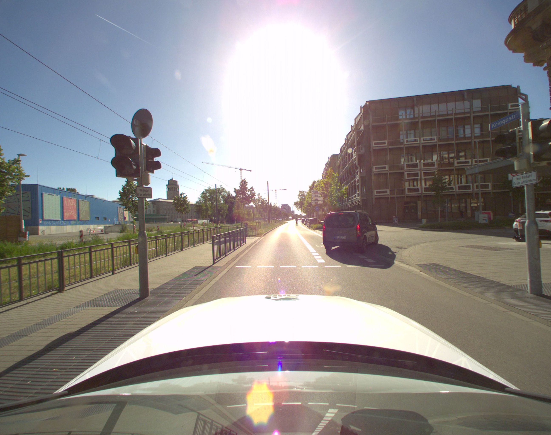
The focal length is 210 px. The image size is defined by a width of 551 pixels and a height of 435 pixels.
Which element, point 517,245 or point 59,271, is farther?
point 517,245

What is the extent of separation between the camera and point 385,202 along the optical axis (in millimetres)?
35118

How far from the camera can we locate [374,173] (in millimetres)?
34285

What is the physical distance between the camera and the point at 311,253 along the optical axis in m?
8.63

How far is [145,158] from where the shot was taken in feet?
13.8

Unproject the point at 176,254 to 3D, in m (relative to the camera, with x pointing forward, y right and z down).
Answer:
(8.99, -4.50, 1.65)

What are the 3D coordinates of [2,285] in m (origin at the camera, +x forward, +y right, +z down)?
(5.65, -7.58, 1.87)

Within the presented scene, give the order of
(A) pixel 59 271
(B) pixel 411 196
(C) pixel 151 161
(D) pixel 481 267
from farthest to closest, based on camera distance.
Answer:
(B) pixel 411 196 > (D) pixel 481 267 > (A) pixel 59 271 > (C) pixel 151 161

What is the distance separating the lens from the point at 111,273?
6.31 m

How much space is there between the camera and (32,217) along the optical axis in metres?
32.9

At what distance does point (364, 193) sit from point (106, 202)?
66519 millimetres

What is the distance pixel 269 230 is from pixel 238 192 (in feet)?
22.3

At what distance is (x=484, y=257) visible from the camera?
671cm

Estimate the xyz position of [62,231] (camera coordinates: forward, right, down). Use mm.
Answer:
(38728, -40702, 2842)

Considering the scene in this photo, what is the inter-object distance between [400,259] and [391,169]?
33078 millimetres

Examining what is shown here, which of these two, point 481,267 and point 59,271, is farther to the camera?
point 481,267

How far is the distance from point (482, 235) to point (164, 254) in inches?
703

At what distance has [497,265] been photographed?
5700mm

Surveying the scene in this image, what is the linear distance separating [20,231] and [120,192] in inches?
408

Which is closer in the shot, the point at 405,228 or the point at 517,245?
the point at 517,245

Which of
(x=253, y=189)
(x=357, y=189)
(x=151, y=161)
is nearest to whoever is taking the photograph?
(x=151, y=161)

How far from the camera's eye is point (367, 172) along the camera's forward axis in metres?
36.0

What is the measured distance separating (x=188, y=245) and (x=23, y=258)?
7232 millimetres
